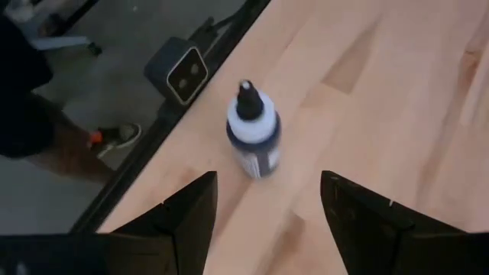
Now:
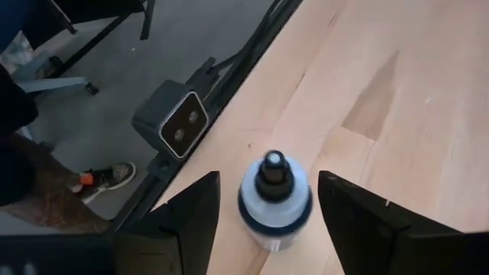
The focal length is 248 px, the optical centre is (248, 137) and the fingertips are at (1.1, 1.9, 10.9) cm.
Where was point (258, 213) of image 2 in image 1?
[239, 131]
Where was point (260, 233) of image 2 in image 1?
[241, 148]
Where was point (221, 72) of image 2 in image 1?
[220, 31]
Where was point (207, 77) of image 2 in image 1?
[207, 35]
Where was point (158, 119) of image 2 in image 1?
[166, 69]
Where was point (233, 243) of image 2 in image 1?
[224, 171]
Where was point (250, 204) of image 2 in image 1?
[233, 123]
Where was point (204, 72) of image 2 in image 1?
[204, 31]
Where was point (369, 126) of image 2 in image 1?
[345, 82]
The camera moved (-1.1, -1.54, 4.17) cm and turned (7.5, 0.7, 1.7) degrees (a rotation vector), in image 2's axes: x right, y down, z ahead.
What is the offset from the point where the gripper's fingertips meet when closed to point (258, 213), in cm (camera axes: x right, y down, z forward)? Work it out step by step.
In image 1: (239, 131)
Lens distortion: small
Corrected for the turn = (239, 131) rotated by (-7.5, -0.7, -1.7) degrees = (236, 164)
Disparity in y = 164 - 213 = -49 px
Pixels from centre = 164 - 137 = 27 px
Depth = (focal length * move down - pixels from centre * move ahead) / disparity = (248 * (-1.54) - 27 * 4.17) / (-49) = (-381.92 - 112.59) / (-49) = -494.51 / (-49) = 10.1 cm
Right of the camera = (x - centre x) * depth / focal length = (258 - 248) * 10.1 / 248 = 0.4 cm
Down from the camera = (y - centre y) * depth / focal length = (213 - 137) * 10.1 / 248 = 3.1 cm
Offset = (right, down, depth) - fingertips = (0.4, 3.1, 10.1) - (1.1, 1.9, 10.9) = (-0.7, 1.2, -0.8) cm
Between the fingers? yes
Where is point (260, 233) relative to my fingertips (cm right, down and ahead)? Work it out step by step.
In image 1: (241, 148)
Lens distortion: small
Corrected for the turn = (241, 148) rotated by (-7.5, -0.7, -1.7) degrees = (239, 181)
Disparity in y = 181 - 233 = -52 px
Pixels from centre = 181 - 137 = 44 px
Depth = (focal length * move down - pixels from centre * move ahead) / disparity = (248 * (-1.54) - 44 * 4.17) / (-52) = (-381.92 - 183.48) / (-52) = -565.4 / (-52) = 10.9 cm
Right of the camera = (x - centre x) * depth / focal length = (260 - 248) * 10.9 / 248 = 0.5 cm
Down from the camera = (y - centre y) * depth / focal length = (233 - 137) * 10.9 / 248 = 4.2 cm
Offset = (right, down, depth) - fingertips = (0.5, 4.2, 10.9) - (1.1, 1.9, 10.9) = (-0.6, 2.3, 0.0) cm
Between the fingers? no
